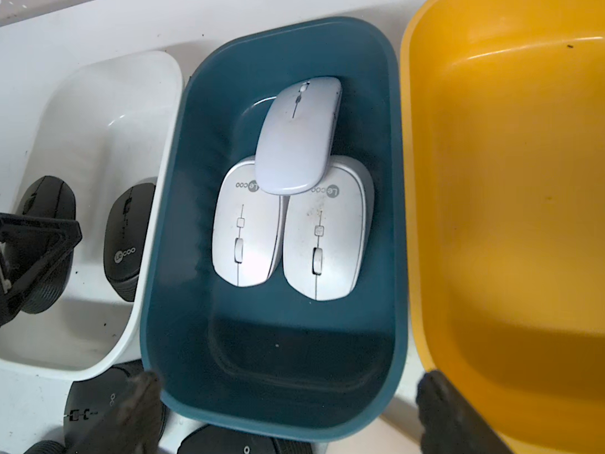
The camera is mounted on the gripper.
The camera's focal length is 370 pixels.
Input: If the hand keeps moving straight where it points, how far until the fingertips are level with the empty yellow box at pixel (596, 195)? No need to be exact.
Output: About 14 centimeters.
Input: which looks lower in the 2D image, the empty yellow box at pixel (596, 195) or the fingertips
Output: The fingertips are lower in the 2D image.
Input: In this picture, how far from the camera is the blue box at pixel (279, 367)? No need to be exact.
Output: Depth: 26 centimeters.
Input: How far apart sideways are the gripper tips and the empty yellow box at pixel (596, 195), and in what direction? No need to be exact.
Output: It's 19 centimeters to the right.
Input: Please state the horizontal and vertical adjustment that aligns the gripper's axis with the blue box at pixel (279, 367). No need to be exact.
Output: You'd move 1 centimeter to the left and 14 centimeters down.
